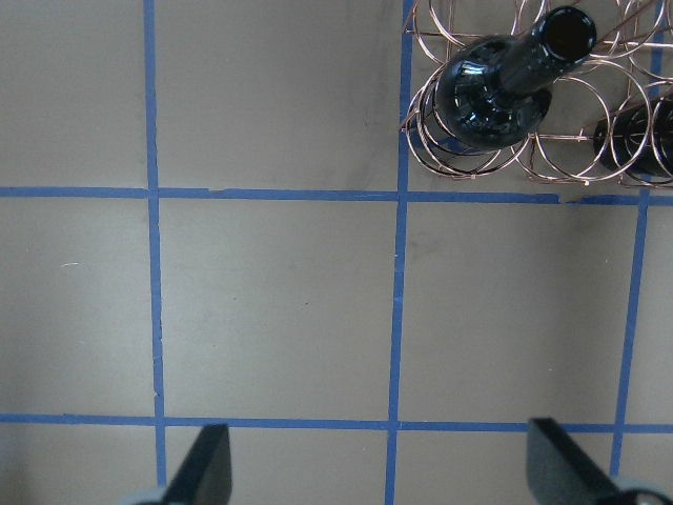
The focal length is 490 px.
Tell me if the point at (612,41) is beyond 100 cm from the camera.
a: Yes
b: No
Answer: b
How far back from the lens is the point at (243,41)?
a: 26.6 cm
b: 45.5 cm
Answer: b
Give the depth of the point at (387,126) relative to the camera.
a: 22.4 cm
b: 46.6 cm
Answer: b
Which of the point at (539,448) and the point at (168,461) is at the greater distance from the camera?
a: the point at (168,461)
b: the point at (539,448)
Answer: a
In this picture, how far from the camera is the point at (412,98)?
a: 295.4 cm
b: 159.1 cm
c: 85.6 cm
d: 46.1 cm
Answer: d
